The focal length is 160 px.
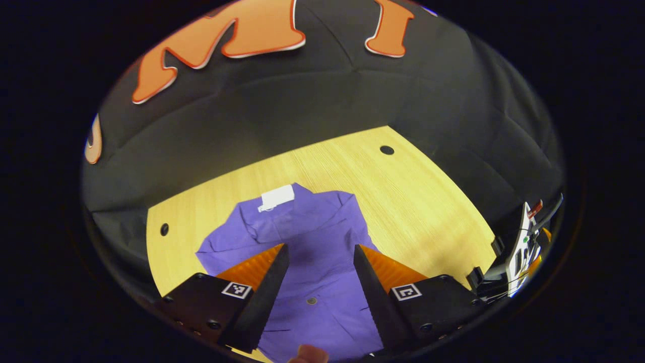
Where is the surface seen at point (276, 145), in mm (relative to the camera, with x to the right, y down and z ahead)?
(-150, -148, 502)

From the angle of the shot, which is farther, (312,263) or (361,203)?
(361,203)

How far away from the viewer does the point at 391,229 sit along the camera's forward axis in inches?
14.37

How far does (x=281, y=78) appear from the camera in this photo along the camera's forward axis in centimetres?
28.1

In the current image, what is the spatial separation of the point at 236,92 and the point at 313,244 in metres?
0.43

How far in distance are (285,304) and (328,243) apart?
7.50 inches

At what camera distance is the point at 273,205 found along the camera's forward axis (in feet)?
1.37

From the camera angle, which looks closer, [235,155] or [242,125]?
[242,125]

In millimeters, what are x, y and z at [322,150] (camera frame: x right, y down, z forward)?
(-1, -141, 566)

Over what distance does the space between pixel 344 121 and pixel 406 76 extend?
311 millimetres

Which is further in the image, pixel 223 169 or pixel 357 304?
pixel 223 169

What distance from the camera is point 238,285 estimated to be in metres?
0.07

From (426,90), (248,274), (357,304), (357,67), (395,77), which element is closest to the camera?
(248,274)

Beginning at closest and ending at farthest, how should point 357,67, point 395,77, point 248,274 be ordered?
1. point 248,274
2. point 357,67
3. point 395,77

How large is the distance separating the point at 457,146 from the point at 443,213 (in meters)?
0.48

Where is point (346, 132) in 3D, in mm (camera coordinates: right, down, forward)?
(93, -230, 590)

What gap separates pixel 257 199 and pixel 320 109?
34.9 centimetres

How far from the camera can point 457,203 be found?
0.40 meters

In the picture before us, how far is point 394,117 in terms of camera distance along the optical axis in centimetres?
58.7

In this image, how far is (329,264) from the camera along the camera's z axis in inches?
12.09

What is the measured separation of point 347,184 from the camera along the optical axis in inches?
18.37

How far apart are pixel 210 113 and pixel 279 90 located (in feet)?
0.58

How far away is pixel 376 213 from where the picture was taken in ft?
1.31
